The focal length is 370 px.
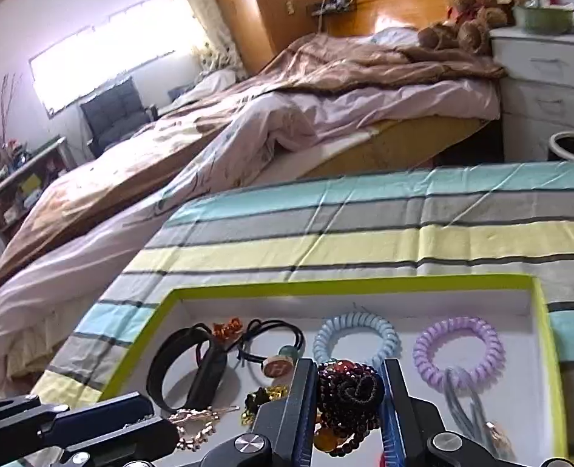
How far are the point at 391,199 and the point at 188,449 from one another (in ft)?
0.980

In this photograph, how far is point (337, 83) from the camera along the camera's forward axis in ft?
3.469

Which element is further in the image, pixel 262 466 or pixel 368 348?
pixel 368 348

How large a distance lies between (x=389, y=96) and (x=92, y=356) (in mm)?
973

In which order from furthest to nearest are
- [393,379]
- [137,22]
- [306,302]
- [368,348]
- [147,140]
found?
1. [137,22]
2. [147,140]
3. [306,302]
4. [368,348]
5. [393,379]

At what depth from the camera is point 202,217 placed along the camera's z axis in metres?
0.504

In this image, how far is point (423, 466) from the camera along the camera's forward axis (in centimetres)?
6.5

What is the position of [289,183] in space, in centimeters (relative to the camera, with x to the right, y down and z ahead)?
(0.2, -6.4, 48.2)

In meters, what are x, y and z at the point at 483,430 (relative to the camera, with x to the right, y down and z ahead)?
(0.098, 0.100, 0.152)

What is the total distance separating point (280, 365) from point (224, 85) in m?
2.699

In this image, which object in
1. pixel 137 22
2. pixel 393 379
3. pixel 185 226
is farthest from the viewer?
pixel 137 22

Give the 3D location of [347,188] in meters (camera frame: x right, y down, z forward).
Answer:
(0.069, -0.052, 0.426)

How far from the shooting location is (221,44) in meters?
2.677

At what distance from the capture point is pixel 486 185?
0.339 metres

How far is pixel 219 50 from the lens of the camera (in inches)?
106.01

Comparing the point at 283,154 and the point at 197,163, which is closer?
the point at 197,163

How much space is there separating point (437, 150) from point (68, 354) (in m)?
1.108

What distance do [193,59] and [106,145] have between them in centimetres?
99.3

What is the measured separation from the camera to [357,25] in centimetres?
207.2

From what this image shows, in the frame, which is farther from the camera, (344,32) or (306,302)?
(344,32)

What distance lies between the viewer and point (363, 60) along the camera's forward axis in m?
1.266

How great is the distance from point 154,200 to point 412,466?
2.530 feet

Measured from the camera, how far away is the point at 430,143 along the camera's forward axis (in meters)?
1.069
